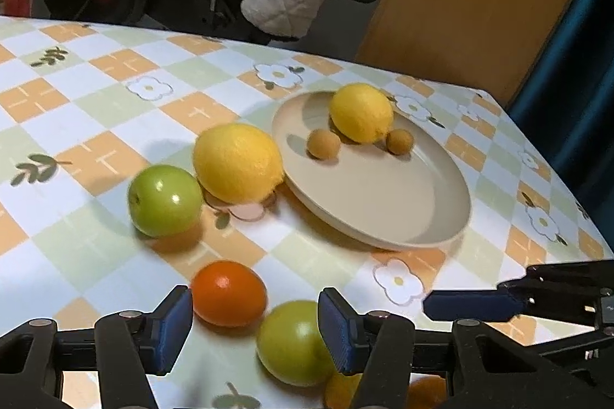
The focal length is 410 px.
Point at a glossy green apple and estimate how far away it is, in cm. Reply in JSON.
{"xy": [165, 200], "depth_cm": 23.5}
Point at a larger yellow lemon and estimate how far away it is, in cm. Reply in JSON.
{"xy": [237, 162], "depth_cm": 26.2}
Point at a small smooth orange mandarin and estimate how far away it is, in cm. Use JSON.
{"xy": [229, 293], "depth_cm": 20.9}
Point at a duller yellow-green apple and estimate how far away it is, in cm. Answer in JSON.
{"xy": [291, 342], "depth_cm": 19.1}
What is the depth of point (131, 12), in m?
1.126
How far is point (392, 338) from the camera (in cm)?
9.4
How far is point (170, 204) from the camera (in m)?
0.236
